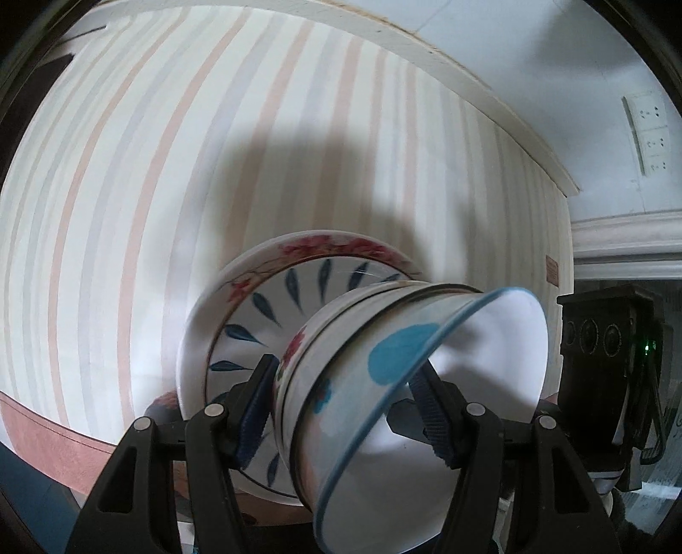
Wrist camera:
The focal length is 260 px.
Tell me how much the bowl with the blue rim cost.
Can't tell from the photo.

Tell me how far into the scene the striped tablecloth at pixel (213, 179) sits, measured from the camera. [cm] Return JSON.
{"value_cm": 17.9}

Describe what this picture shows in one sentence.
A black gripper holds a stack of tilted bowls over a patterned plate on a striped cloth surface, with a white wall and an outlet in the background.

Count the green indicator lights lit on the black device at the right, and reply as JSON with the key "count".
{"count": 1}

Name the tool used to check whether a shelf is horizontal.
A spirit level.

